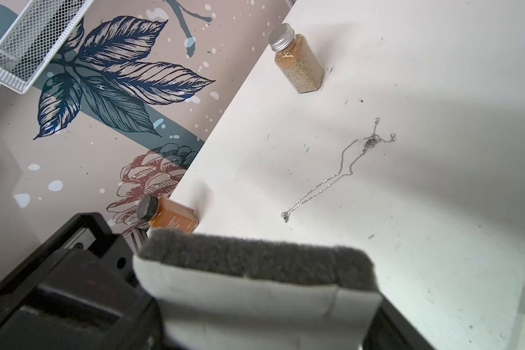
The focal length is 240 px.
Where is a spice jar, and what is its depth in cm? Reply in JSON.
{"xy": [297, 62], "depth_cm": 40.2}
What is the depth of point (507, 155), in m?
0.249
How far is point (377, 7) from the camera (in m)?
0.446
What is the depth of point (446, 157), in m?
0.280
